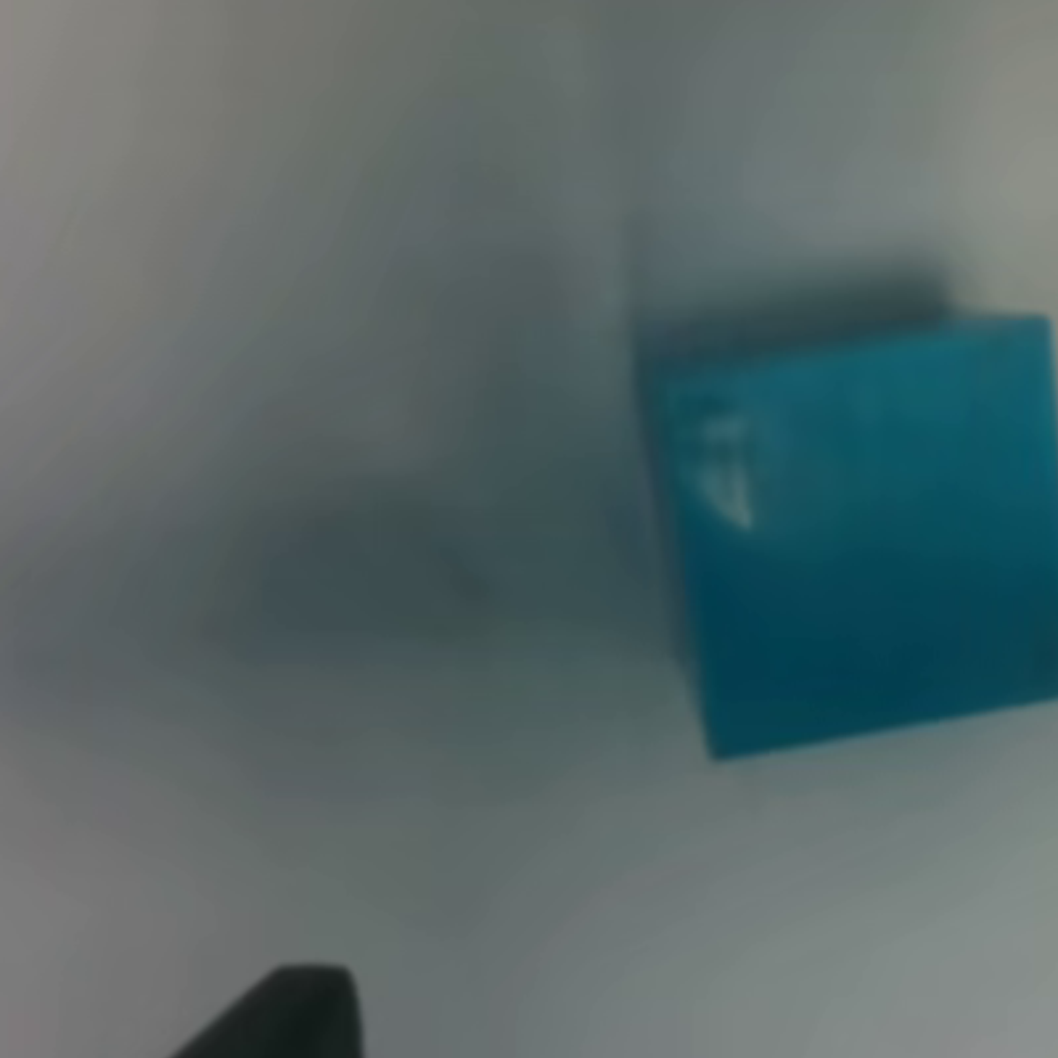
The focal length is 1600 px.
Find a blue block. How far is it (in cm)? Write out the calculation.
Location: (866, 517)
Edge pixels: (844, 344), (903, 723)
Apparent size = sqrt((903 - 844)**2 + (723 - 344)**2) = 384 px
True size ~ 4.3 cm
Distance from the camera = focal length * true size / apparent size = 1600 * 4.3 / 384 = 17.9 cm
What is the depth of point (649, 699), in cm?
21.8
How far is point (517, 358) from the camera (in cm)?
20.8
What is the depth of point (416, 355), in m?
0.206
